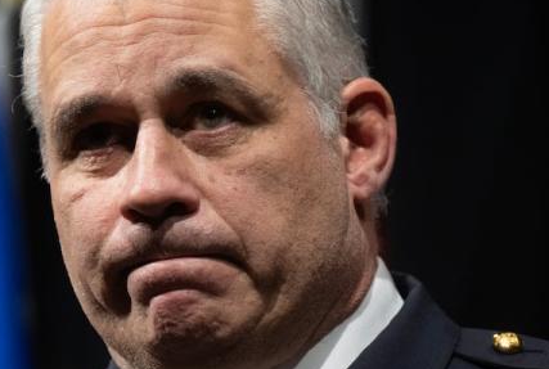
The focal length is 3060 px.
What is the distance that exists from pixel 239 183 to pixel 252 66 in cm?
17

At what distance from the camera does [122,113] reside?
3.50 m

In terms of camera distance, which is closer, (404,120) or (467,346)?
(467,346)

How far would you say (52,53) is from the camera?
376 centimetres

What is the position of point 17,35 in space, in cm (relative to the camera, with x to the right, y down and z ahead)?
(-66, -38, 788)

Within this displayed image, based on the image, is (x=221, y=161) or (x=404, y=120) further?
(x=404, y=120)

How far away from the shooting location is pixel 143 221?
11.1 ft

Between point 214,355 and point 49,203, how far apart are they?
4.64 m

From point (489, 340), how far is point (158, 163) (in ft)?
1.99

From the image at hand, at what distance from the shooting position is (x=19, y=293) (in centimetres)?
790

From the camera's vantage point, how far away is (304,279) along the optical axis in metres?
3.48

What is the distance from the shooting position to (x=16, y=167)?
8059mm

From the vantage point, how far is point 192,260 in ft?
11.0

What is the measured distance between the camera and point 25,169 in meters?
8.07

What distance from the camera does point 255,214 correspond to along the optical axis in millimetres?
3414

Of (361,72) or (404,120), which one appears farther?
(404,120)

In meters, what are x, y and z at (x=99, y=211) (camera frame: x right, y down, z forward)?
(-0.20, 0.03, 3.47)

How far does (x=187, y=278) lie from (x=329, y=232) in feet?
0.88

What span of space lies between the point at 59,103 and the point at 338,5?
1.52 ft

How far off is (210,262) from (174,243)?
5cm

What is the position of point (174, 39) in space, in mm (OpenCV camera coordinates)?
(-114, -165, 3483)
